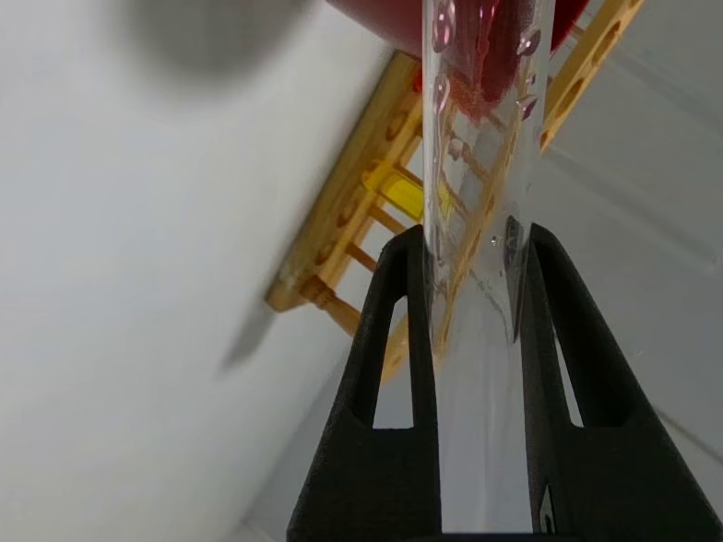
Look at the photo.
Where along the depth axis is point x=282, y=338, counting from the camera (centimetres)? 44.2
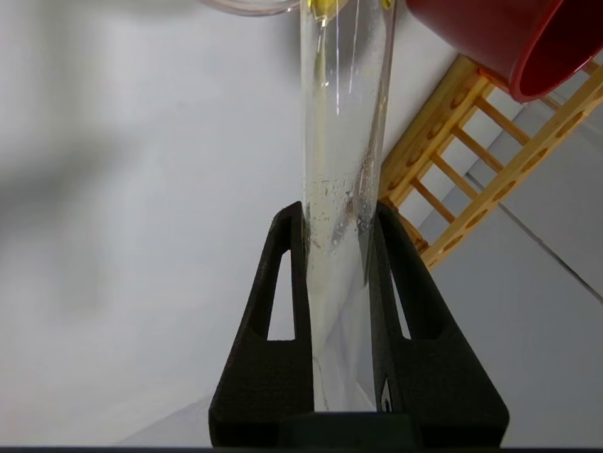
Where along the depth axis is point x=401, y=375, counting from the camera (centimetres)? 10.6
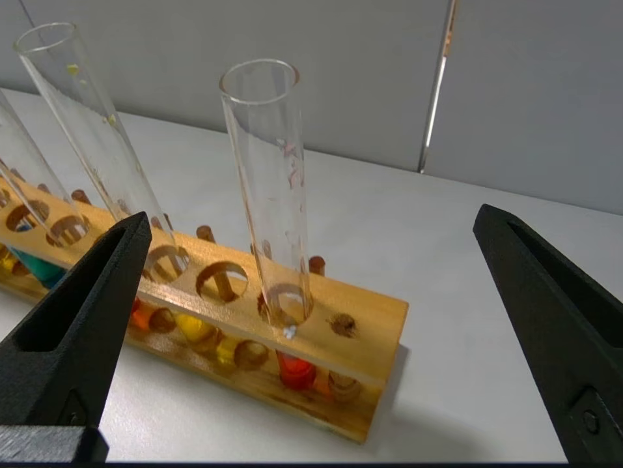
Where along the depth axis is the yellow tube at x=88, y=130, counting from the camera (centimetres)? 12.5
